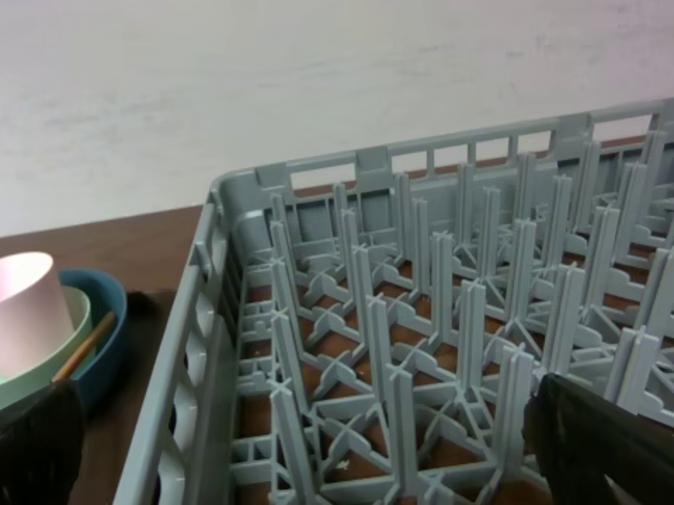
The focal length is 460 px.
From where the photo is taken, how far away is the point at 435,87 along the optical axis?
0.575m

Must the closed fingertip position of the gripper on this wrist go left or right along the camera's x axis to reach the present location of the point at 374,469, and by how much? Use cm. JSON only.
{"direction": "right", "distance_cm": 2.8}

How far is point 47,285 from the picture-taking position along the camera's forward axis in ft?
1.014

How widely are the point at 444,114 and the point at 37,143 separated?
0.526 meters

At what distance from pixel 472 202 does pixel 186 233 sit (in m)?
0.334

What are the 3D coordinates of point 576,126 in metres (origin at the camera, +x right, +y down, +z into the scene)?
(0.219, -0.115, 0.435)

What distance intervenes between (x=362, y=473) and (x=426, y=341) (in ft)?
0.356

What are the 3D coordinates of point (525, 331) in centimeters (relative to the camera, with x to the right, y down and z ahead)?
(12.9, 5.5, 32.6)

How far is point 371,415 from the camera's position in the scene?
0.277 m

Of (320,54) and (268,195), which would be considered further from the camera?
(320,54)

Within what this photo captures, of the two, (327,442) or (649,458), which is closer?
(649,458)

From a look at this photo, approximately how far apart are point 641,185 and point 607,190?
0.366ft

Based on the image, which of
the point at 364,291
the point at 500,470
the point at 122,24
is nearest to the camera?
the point at 500,470

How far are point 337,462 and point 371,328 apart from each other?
7.8 centimetres

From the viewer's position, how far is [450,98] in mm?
583

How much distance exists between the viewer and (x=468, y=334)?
267 millimetres

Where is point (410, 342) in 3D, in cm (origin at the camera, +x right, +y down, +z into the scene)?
(5.3, 6.7, 34.1)

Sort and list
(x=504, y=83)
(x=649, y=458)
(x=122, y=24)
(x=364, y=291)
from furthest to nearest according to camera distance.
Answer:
(x=504, y=83), (x=122, y=24), (x=364, y=291), (x=649, y=458)

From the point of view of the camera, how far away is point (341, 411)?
0.929 ft

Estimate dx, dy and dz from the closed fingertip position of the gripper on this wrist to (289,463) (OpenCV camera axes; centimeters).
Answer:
(-1.5, 6.8, 12.5)

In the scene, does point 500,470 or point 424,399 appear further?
point 424,399

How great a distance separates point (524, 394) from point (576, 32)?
0.512 meters

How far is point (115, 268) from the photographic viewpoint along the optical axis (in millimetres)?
495

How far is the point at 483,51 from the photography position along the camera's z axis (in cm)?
55.9

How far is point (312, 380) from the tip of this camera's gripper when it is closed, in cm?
22.4

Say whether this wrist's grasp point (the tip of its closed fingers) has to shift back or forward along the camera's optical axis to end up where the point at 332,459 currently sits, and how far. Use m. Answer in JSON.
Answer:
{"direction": "forward", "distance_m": 0.160}

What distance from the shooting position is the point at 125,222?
601 millimetres
